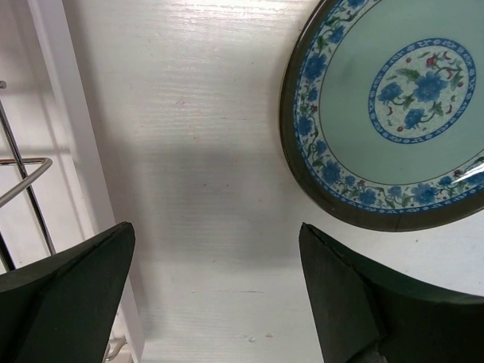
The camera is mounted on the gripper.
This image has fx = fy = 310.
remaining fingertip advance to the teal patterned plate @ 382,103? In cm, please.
6
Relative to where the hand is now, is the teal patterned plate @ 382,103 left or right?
right
